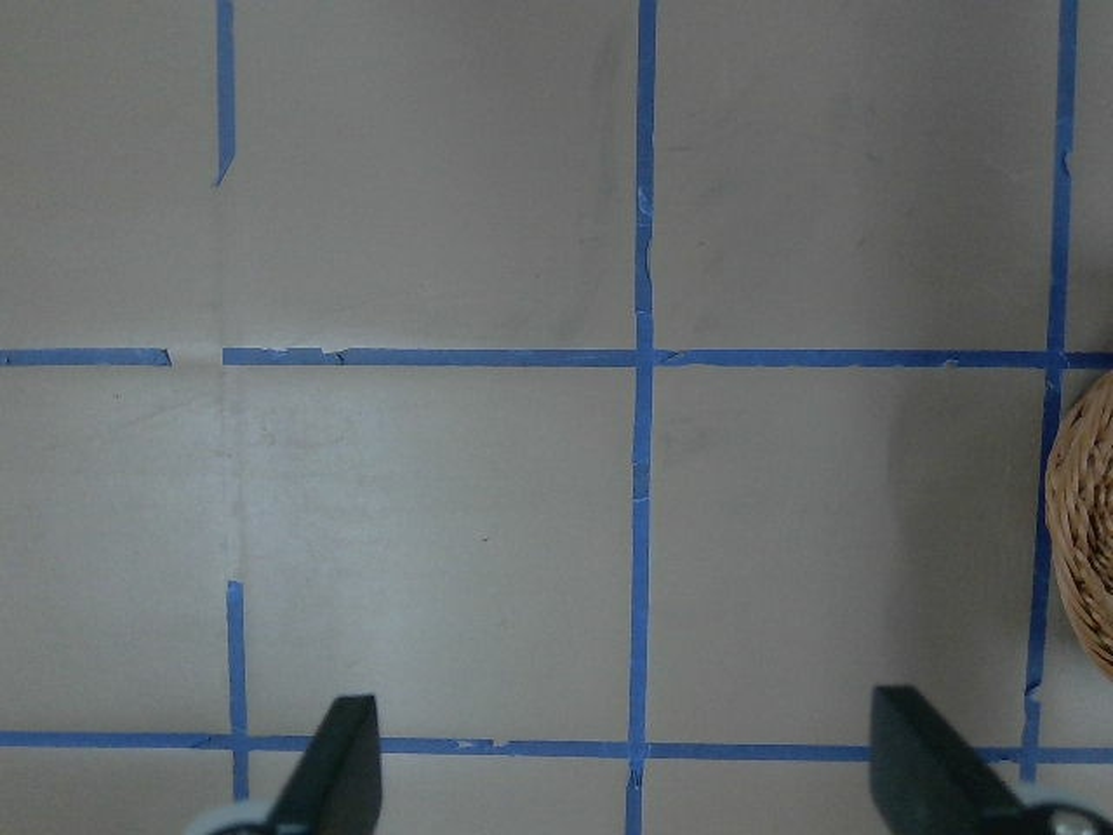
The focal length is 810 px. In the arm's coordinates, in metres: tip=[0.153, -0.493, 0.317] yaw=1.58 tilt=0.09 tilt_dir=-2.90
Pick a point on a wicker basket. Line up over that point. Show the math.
Wicker basket: at (1080, 468)
Spot straight below the gripper: (597, 507)
Offset right in the image: about 0.240 m
Offset up in the image: about 0.025 m
Image right, in the arm's axes = (cos(yaw), sin(yaw)) = (cos(1.58), sin(1.58)) = (-0.009, 1.000)
Image up, in the arm's axes = (-sin(yaw), cos(yaw)) = (-1.000, -0.009)
Move = offset right * image right + offset up * image up = 0.240 * (-0.009, 1.000) + 0.025 * (-1.000, -0.009) = (-0.027, 0.240) m
New position = tip + move = (0.153, -0.493) + (-0.027, 0.240) = (0.126, -0.253) m
Length of the move = sqrt((-0.027)^2 + 0.240^2) = 0.242 m
Already lined up (within 0.02 m)? 0.242 >= 0.02, so no
